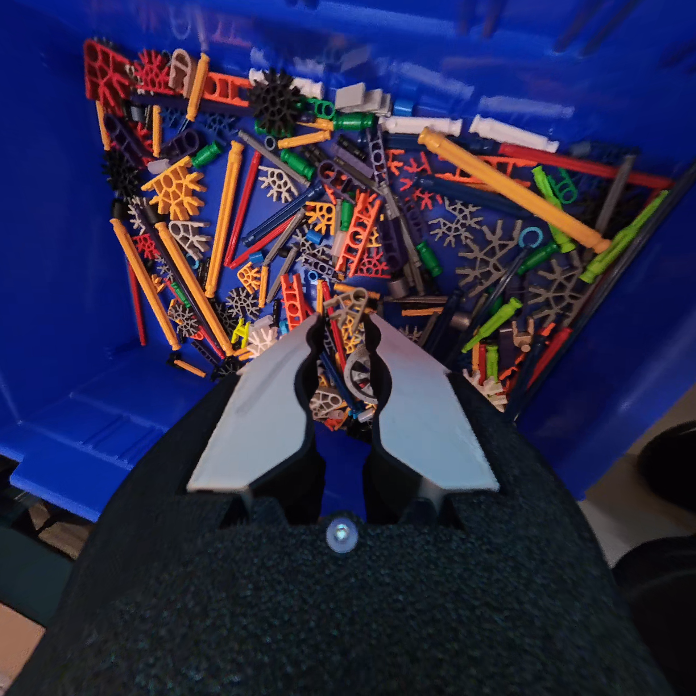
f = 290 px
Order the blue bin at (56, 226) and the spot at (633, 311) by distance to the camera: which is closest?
The spot at (633, 311).
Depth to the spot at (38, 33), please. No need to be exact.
12 cm.
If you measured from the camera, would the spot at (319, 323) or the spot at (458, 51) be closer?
The spot at (458, 51).
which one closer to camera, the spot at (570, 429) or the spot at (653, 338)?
The spot at (653, 338).
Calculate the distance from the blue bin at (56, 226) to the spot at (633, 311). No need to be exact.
26 cm.
